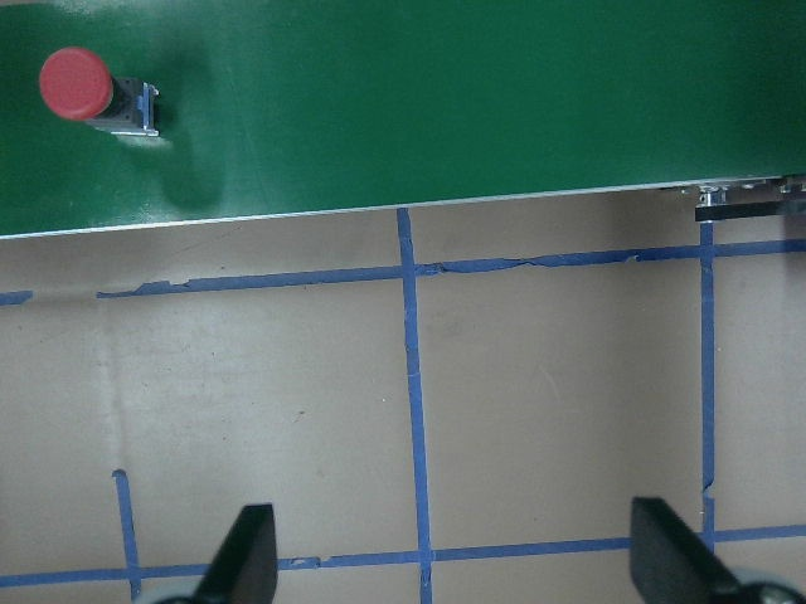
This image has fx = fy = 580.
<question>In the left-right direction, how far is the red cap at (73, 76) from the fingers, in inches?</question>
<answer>7.2 inches to the left.</answer>
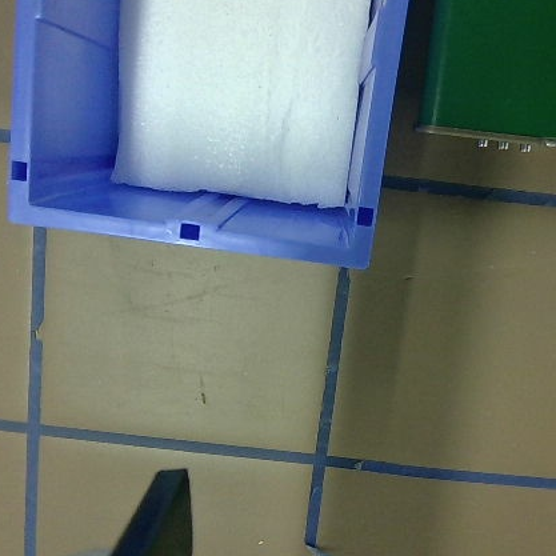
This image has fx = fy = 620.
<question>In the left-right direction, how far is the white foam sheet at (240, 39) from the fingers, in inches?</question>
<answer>2.8 inches to the left.</answer>
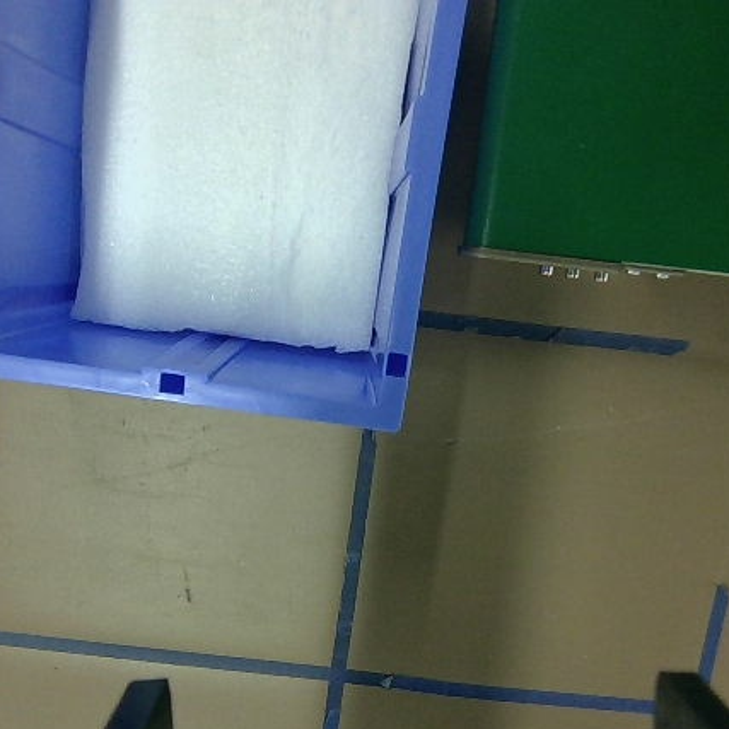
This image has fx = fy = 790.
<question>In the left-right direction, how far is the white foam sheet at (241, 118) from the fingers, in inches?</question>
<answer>2.7 inches to the left.</answer>
